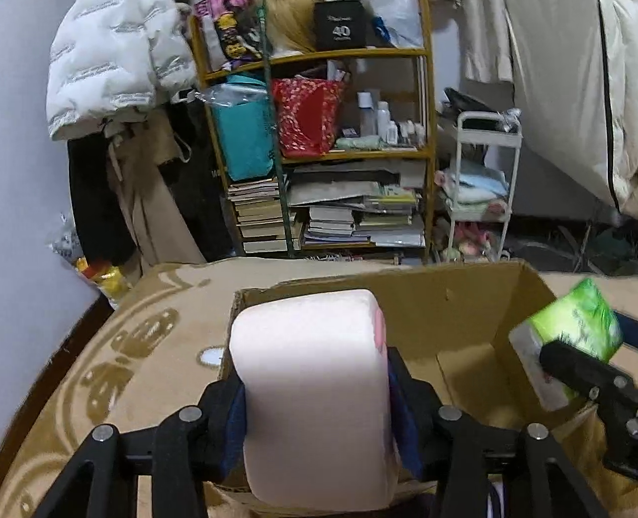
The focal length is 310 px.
Estimate the camera's range to pixel [339, 87].
Close to 82.0 cm.

Estimate the camera's range to pixel [112, 231].
Close to 82.3 cm.

Estimate the camera's range to pixel [553, 387].
Close to 11.2 cm.

Estimate the camera's range to pixel [215, 163].
Close to 102.0 cm.

Estimate the camera's range to pixel [351, 397].
Close to 8.2 cm.

Estimate the camera's range to pixel [571, 362].
Close to 9.8 cm.

